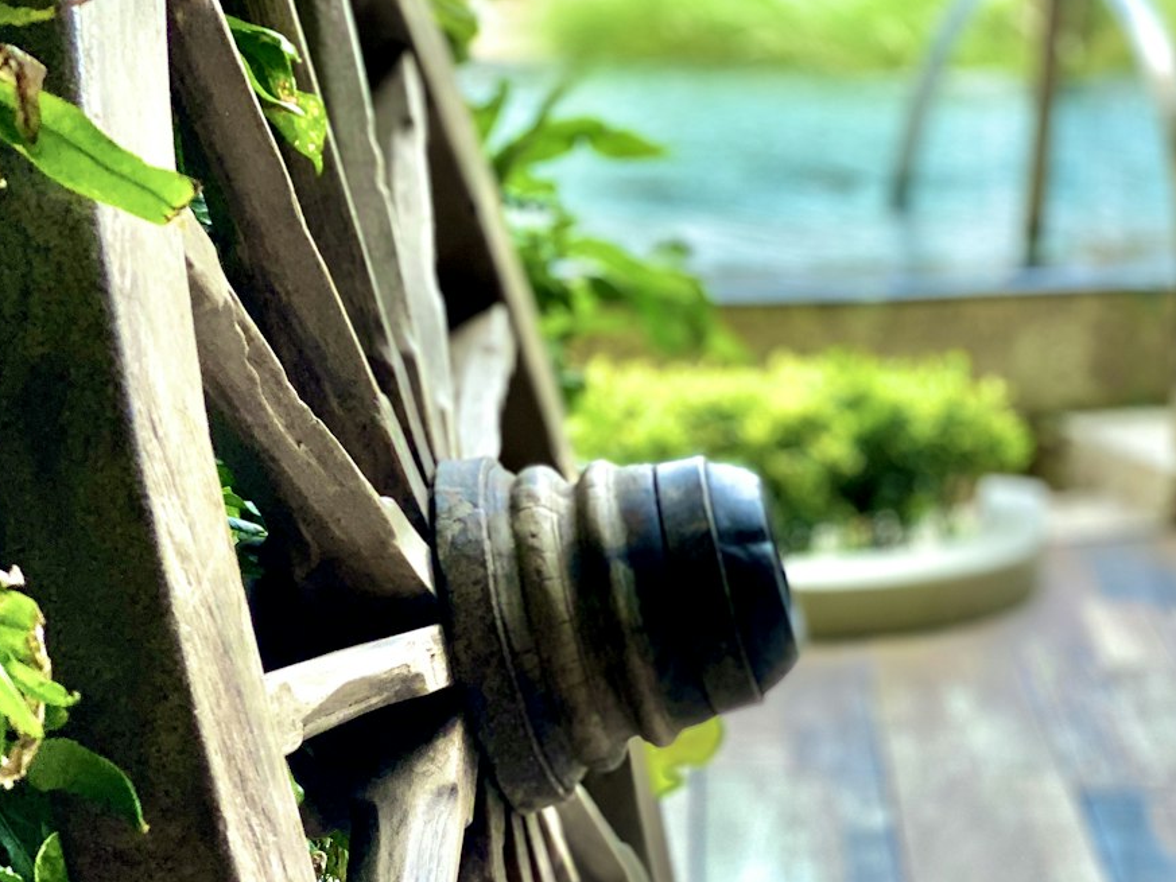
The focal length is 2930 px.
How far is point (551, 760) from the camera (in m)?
1.791
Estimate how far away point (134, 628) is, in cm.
156.1
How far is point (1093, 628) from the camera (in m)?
4.377
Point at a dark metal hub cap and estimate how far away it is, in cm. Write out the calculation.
Location: (605, 607)
Endpoints: (450, 647), (781, 564)
Size in pixels = sqrt((781 - 450)^2 + (647 - 564)^2) = 341 px
Actual size ≈ 20.7 cm
Distance from the camera = focal length * actual size / size in pixels = 2930 * 20.7 / 341 = 177.9 cm
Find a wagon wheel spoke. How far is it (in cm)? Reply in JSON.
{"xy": [276, 233], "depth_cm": 172.5}
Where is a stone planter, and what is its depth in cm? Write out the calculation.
Location: (928, 571)
Endpoints: (803, 616), (1046, 529)
Size in pixels = sqrt((1046 - 803)^2 + (616 - 529)^2) = 258 px
Actual size ≈ 38.1 cm
Distance from the camera = focal length * actual size / size in pixels = 2930 * 38.1 / 258 = 432.7 cm
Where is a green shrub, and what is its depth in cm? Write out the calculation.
Location: (817, 432)
Endpoints: (577, 411), (1029, 451)
Size in pixels = sqrt((1029 - 577)^2 + (451 - 411)^2) = 454 px
Actual size ≈ 70.2 cm
Distance from the camera = focal length * actual size / size in pixels = 2930 * 70.2 / 454 = 453.1 cm
